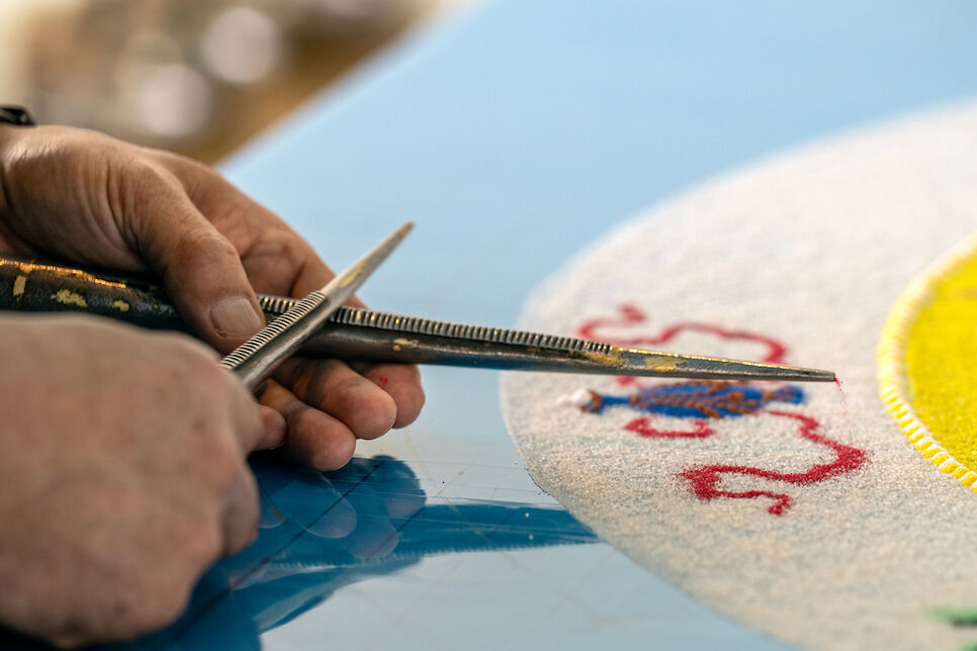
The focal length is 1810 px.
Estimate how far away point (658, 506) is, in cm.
51.3
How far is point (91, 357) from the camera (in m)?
0.416
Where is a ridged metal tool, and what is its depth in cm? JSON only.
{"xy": [303, 316], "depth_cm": 52.0}
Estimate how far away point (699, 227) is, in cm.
72.7
